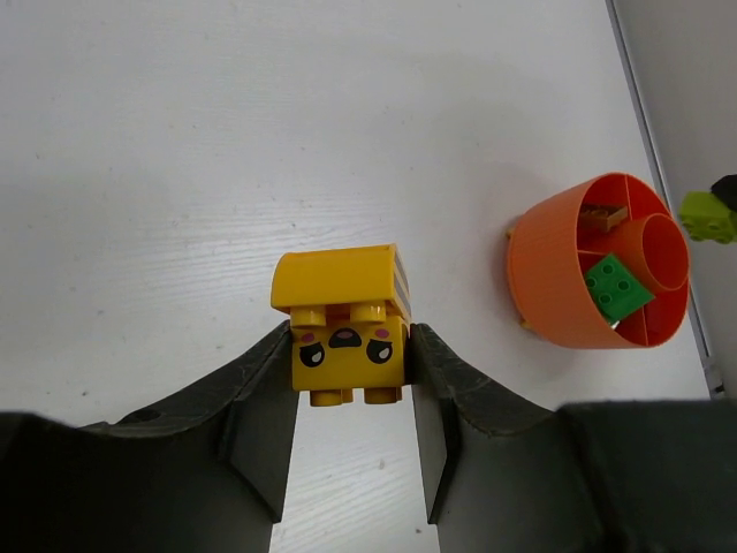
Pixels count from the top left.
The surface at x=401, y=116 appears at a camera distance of 40.5 centimeters.
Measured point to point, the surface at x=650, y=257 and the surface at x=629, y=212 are 4.5 centimeters apart.
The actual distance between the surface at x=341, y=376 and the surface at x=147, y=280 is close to 21.5 centimeters.
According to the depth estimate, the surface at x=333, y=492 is 32.2 centimeters from the camera.
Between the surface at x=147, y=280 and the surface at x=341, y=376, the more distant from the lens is the surface at x=147, y=280.
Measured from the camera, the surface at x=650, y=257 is 38.6 centimeters away.
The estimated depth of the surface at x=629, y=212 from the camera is 37.6 centimeters.
